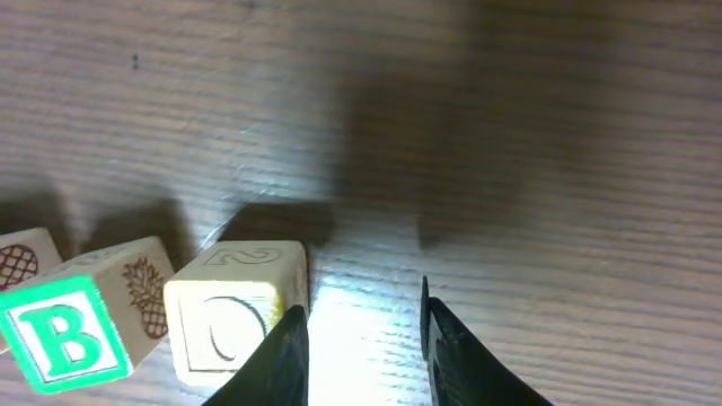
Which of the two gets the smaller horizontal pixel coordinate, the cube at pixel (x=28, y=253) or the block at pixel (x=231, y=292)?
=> the cube
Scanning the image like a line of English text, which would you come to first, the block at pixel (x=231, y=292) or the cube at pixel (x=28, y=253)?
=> the cube
